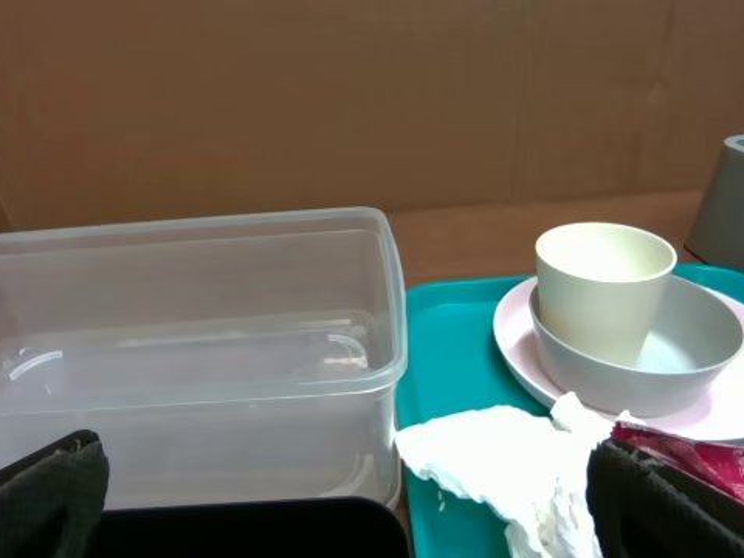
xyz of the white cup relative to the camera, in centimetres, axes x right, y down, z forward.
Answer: (16.0, -1.1, 31.5)
